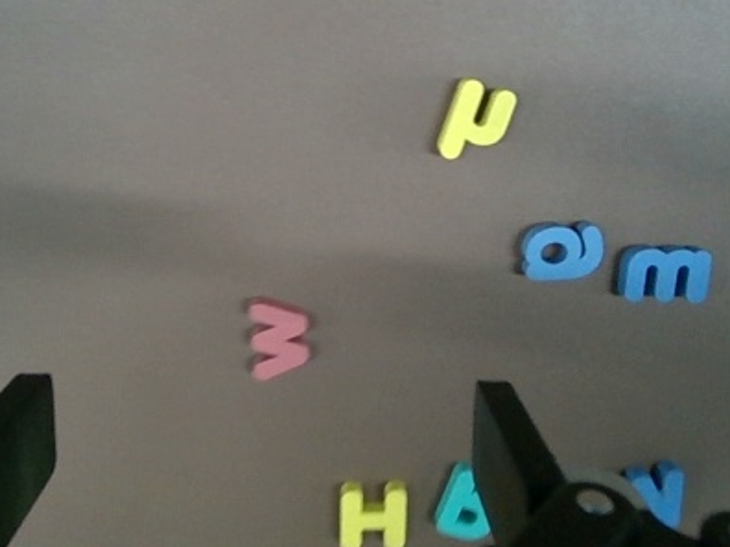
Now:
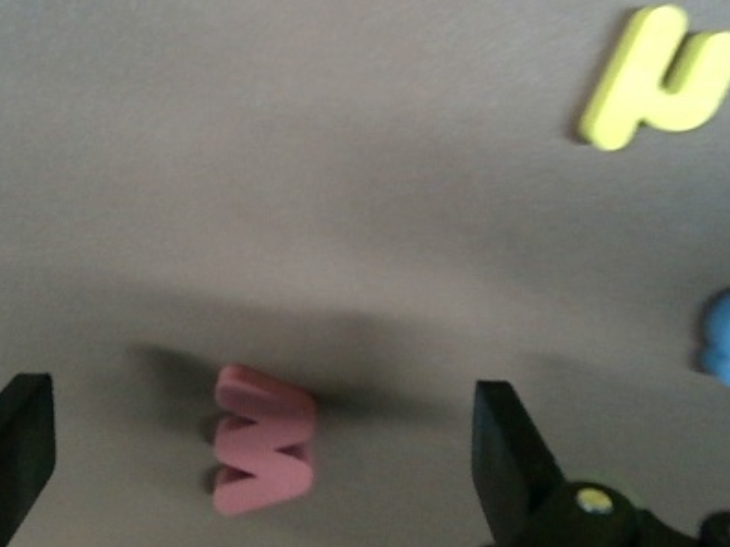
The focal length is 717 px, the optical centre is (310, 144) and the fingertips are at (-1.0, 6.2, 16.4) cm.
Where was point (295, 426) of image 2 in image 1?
[296, 325]
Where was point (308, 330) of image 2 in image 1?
[295, 267]
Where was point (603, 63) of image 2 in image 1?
[443, 110]
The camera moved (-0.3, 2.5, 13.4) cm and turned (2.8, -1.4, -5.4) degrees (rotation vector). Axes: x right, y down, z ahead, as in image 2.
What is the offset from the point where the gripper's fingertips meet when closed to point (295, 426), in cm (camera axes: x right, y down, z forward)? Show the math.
Match in image 1: (296, 325)
Lens distortion: small
With the camera's turn undone = (296, 325) rotated by (-2.8, 1.4, 5.4) degrees = (295, 361)
Disparity in y = 361 - 426 = -65 px
Pixels from centre = 361 - 144 = 217 px
Depth = (focal length * move down - pixels from centre * move ahead) / disparity = (717 * 2.5 - 217 * 13.4) / (-65) = (1792.5 - 2907.8) / (-65) = -1115.3 / (-65) = 17.2 cm
Right of the camera = (x - centre x) * depth / focal length = (295 - 310) * 17.2 / 717 = -0.4 cm
Down from the camera = (y - centre y) * depth / focal length = (426 - 144) * 17.2 / 717 = 6.8 cm
From the fingertips = (right, down, depth) - fingertips = (-0.4, 6.8, 17.2) - (-1.0, 6.2, 16.4) = (0.6, 0.6, 0.8) cm
Is that point where the fingertips would close? maybe
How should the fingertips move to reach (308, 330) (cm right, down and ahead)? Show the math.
Match in image 1: (295, 267)
Lens distortion: small, but the parallax is too slight for a reliable depth
Estimated depth ~ 17.3 cm
Right of the camera = (x - centre x) * depth / focal length = (308 - 310) * 17.3 / 717 = 0.0 cm
Down from the camera = (y - centre y) * depth / focal length = (330 - 144) * 17.3 / 717 = 4.5 cm
From the fingertips = (right, down, depth) - fingertips = (0.0, 4.5, 17.3) - (-1.0, 6.2, 16.4) = (1.0, -1.7, 0.9) cm
Is that point where the fingertips would close? maybe
